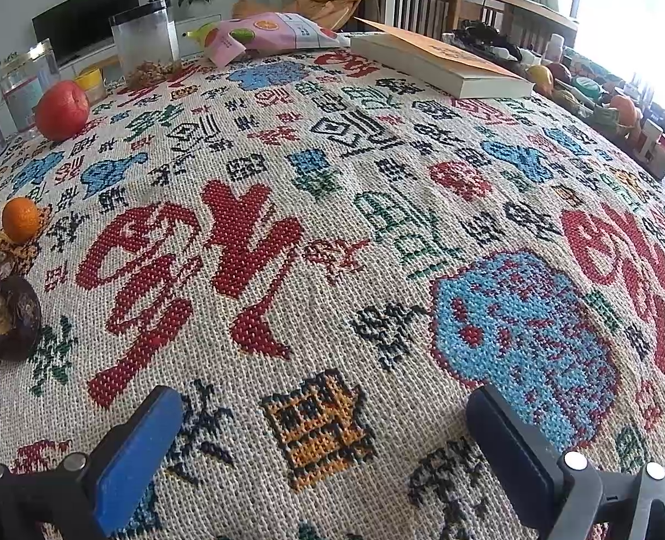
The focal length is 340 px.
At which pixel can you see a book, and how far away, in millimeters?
(444,61), 291 millimeters

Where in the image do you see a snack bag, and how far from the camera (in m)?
(263, 34), 0.344 m

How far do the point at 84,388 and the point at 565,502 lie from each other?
6.41 inches

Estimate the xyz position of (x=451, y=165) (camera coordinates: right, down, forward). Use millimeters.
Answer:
(77, -68, 202)

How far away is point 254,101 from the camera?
26.7 cm

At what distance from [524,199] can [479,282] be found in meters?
0.087

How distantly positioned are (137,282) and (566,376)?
0.196 meters

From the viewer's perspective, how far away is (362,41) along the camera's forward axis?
367 mm

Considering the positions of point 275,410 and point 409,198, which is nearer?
point 275,410

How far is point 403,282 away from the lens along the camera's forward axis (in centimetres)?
13.9

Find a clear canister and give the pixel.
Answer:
(145,39)

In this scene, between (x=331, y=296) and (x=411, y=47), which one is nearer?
(x=331, y=296)

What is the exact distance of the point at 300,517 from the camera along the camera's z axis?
0.081 m

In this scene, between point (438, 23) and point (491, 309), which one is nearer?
point (491, 309)

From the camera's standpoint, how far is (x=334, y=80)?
30.0 centimetres

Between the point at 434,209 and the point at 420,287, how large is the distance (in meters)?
0.055

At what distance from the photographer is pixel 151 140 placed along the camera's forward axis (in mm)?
232

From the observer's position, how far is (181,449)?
9.4 centimetres

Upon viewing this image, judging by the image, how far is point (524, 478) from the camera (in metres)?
0.063

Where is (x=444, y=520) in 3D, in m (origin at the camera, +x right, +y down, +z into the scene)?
(0.036, 0.078, 0.081)
